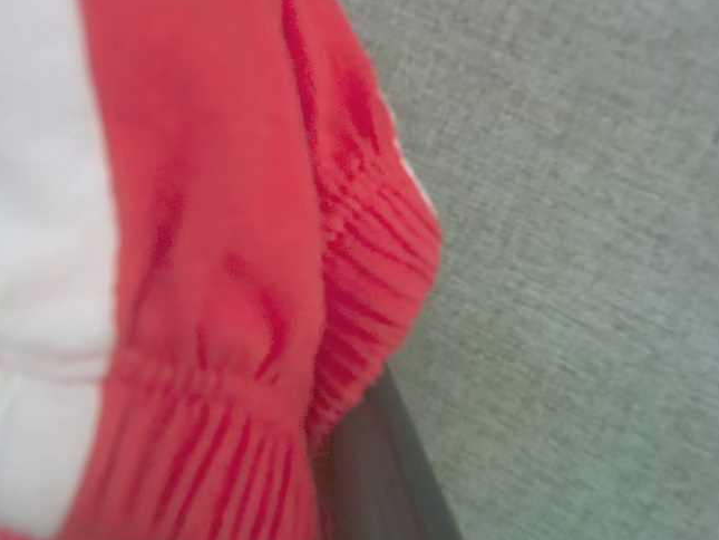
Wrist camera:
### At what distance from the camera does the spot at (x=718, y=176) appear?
The camera is 9.2 cm from the spot at (x=718, y=176).

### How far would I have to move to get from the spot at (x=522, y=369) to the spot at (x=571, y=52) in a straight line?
~5.3 cm

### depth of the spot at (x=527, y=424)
I'd estimate 10.3 cm.

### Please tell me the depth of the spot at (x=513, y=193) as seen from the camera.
About 9.5 cm.

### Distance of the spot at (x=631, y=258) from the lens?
9.5 cm.

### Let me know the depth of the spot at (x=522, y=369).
Close to 10.1 cm.

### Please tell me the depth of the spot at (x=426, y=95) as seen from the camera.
Looks like 9.3 cm.

